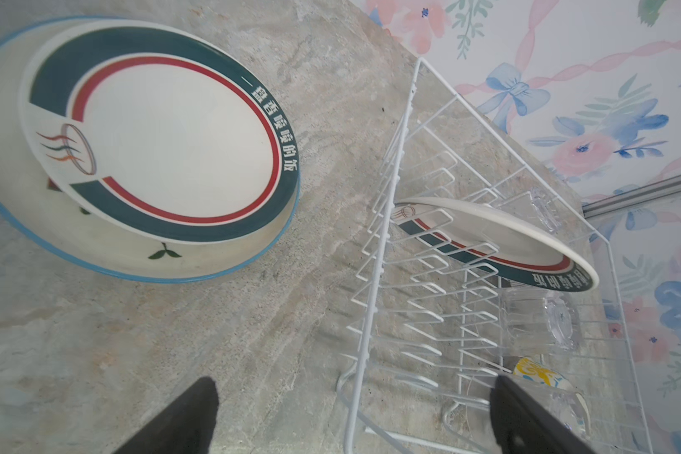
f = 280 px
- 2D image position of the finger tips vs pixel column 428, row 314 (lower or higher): lower
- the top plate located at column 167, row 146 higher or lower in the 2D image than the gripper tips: higher
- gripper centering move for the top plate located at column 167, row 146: left 0.148m, up 0.043m
